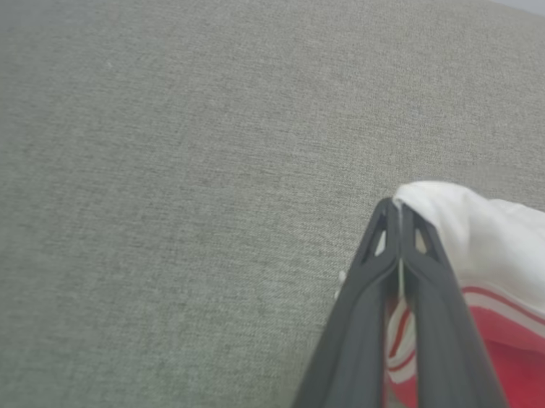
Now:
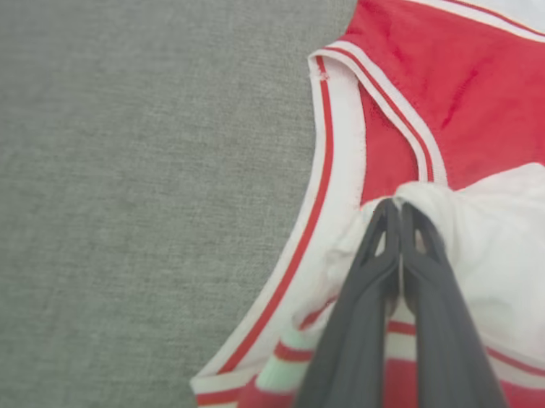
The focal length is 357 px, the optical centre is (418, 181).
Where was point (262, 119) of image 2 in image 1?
[309, 58]
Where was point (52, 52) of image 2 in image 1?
[173, 13]
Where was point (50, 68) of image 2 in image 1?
[172, 21]
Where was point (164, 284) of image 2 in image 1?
[249, 130]
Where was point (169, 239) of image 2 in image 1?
[252, 109]
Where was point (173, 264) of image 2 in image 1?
[254, 121]
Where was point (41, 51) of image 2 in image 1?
[165, 12]
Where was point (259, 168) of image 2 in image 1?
[307, 82]
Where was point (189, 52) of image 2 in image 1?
[261, 21]
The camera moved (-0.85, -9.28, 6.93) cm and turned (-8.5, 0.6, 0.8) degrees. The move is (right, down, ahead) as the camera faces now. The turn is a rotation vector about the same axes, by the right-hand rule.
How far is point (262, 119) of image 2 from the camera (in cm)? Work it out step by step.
Same point in image 1: (309, 58)
Lens distortion: small
With the camera's turn undone = (309, 58) rotated by (8.5, -0.6, -0.8) degrees = (295, -4)
Parallax in y = -4 - 119 = -123 px
Pixels from centre = -4 - 181 = -185 px
Depth = (focal length * move down - pixels from centre * move ahead) / parallax = (357 * (-9.28) - (-185) * 6.93) / (-123) = (-3312.96 - (-1282.05)) / (-123) = -2030.91 / (-123) = 16.5 cm
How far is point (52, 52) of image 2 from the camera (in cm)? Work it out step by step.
Same point in image 1: (173, 13)
Lens distortion: too large to triangulate
Estimated depth: about 15.8 cm
